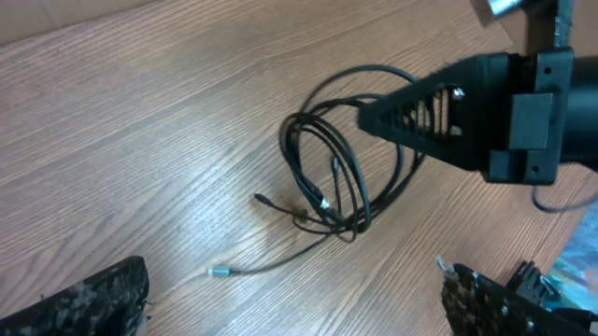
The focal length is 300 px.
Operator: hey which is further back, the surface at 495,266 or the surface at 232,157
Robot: surface at 495,266
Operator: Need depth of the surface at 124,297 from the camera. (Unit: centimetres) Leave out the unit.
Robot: 8.3
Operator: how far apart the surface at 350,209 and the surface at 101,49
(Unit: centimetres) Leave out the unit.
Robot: 43.7
